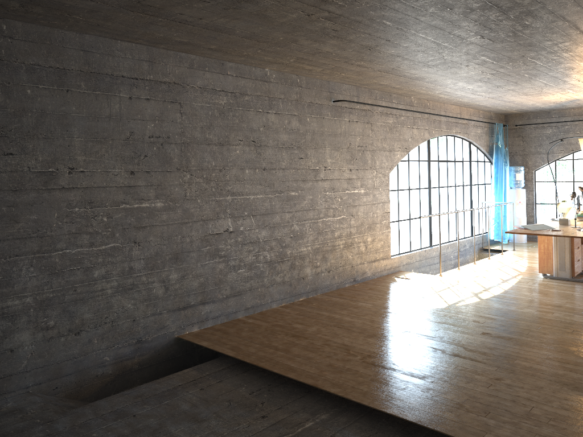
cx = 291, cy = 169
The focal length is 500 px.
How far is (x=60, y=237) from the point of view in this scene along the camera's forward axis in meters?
3.70

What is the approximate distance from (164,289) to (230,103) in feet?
6.06

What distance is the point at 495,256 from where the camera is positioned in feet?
26.7

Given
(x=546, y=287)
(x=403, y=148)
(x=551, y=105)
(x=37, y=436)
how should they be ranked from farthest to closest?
(x=551, y=105) > (x=403, y=148) > (x=546, y=287) > (x=37, y=436)

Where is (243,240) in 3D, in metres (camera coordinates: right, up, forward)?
(-0.48, -0.71, 5.00)

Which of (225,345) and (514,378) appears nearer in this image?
(514,378)

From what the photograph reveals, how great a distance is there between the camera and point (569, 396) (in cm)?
310

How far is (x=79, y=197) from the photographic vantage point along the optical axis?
3.81 m

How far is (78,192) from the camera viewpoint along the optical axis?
381 cm

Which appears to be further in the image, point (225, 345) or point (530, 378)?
point (225, 345)

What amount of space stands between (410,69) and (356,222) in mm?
2061

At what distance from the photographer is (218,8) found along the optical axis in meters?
3.33

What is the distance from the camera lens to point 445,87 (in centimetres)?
669

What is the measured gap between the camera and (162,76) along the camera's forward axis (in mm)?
4361

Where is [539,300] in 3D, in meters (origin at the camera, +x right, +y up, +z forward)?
(2.65, -1.40, 5.38)

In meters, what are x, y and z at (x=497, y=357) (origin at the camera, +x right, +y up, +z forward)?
(1.55, -1.41, 3.78)

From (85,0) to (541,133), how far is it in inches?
352

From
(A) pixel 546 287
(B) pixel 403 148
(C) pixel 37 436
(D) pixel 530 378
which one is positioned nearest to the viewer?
(C) pixel 37 436

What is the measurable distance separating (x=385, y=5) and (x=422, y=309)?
10.3 ft

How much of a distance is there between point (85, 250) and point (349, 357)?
2178 mm

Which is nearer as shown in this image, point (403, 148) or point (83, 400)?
point (83, 400)

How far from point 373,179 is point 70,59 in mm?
4107

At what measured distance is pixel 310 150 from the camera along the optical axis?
576cm
